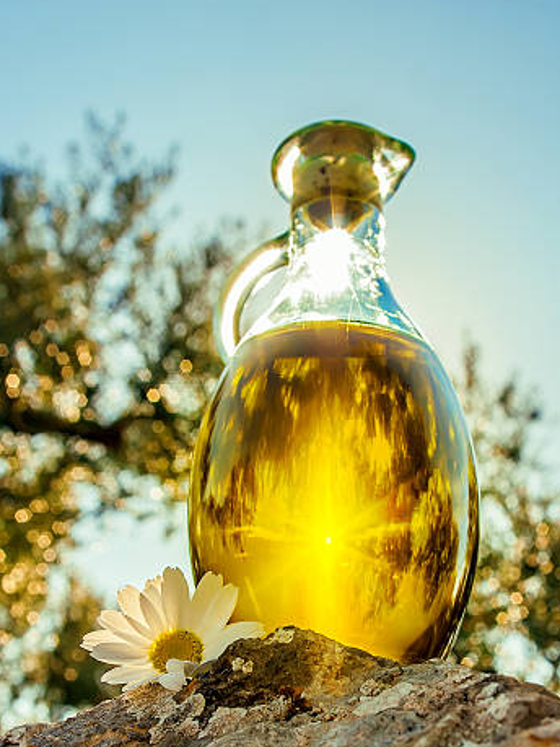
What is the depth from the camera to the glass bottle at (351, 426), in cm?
27.4
